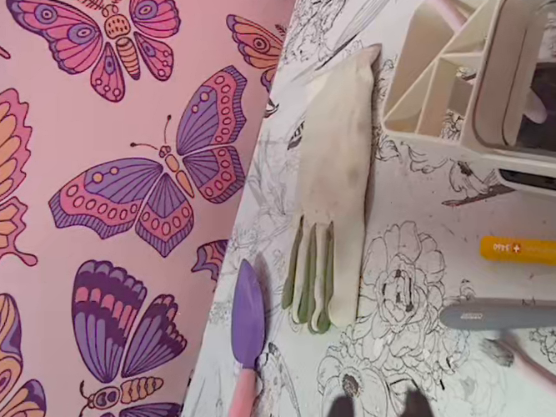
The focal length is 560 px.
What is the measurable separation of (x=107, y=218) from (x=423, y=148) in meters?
0.476

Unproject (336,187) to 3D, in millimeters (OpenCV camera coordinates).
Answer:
(57, -21, 527)

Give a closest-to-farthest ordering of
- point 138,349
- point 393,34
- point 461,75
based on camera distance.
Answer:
1. point 461,75
2. point 393,34
3. point 138,349

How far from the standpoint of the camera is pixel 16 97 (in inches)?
28.68

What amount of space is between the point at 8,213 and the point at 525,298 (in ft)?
2.024

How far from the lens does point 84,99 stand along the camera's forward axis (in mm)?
759

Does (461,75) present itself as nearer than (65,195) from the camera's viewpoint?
Yes

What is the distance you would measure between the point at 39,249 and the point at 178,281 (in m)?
0.176

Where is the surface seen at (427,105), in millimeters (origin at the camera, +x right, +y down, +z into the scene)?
(76, -49, 273)

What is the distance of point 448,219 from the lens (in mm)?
407

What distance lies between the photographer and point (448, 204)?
40.8 centimetres

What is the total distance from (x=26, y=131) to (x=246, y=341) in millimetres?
361

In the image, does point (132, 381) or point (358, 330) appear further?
point (132, 381)

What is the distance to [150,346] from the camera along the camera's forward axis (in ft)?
2.719

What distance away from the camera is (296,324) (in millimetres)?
566

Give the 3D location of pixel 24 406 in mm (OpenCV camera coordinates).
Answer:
(-286, 207, 774)

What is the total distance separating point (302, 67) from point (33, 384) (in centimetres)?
47.6

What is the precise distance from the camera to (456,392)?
0.370 m

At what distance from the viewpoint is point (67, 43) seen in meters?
0.744

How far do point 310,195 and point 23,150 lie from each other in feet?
1.234

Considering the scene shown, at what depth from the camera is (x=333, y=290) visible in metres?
0.502

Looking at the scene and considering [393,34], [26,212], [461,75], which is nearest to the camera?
[461,75]

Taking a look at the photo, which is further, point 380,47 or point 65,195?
point 65,195
